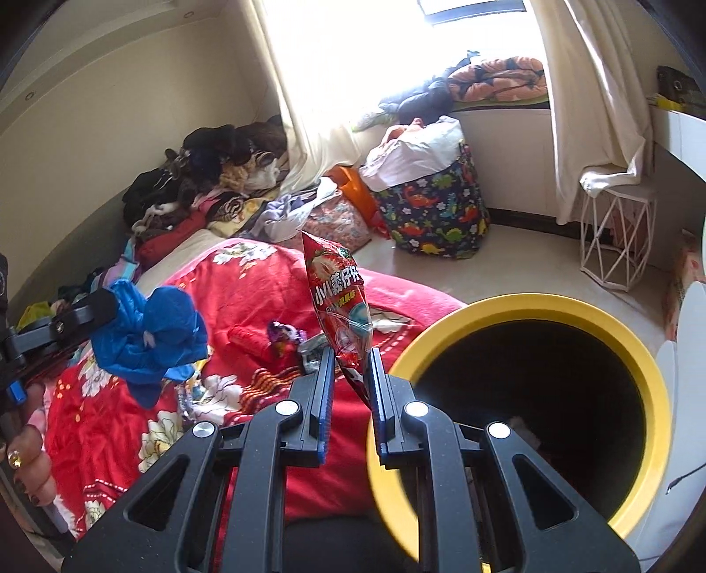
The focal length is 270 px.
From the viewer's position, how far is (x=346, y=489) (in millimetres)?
201

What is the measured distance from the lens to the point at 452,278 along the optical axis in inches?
44.85

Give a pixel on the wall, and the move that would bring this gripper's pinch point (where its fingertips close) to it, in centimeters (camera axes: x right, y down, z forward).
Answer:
(162,110), offset (-173.3, -167.4, 146.6)

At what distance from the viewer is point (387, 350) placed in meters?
0.28

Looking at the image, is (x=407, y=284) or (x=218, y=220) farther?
(x=218, y=220)

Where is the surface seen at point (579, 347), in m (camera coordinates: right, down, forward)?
(0.238, 0.061, 0.204)

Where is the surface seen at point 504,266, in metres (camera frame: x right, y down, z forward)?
(0.682, -0.101, 1.073)

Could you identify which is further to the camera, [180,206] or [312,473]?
[180,206]

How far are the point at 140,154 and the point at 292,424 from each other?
271.0cm

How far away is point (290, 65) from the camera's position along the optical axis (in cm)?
129.0

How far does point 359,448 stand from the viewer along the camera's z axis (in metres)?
0.22

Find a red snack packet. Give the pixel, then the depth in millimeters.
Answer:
(338, 300), 129 millimeters

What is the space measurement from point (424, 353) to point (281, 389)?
14.8cm

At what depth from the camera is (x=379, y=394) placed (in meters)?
0.09

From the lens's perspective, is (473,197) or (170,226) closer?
(473,197)

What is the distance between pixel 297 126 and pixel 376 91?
60.8cm

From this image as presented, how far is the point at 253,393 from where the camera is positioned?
27.1 cm

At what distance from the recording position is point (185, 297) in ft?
0.43

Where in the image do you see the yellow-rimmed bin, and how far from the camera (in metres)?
(521, 309), 0.239 metres

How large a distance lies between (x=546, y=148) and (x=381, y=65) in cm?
121.1
